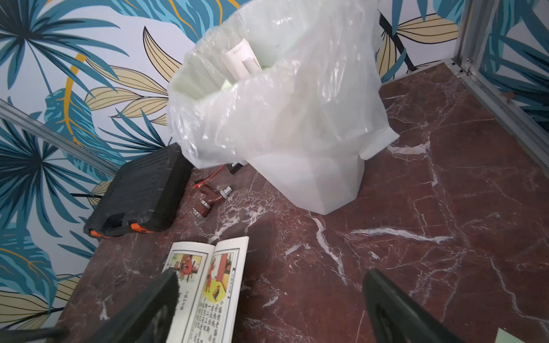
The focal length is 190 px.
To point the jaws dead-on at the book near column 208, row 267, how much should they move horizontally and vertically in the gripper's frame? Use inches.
5.0 left and 10.2 down
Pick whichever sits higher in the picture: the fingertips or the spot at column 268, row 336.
the fingertips
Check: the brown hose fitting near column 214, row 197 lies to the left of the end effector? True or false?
true
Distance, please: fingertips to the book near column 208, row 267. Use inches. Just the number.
13.9
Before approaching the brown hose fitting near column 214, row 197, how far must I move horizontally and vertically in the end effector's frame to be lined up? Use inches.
5.9 left and 7.9 down
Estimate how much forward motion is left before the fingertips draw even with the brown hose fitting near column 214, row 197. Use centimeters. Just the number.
35.7
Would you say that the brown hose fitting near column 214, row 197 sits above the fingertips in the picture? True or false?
true
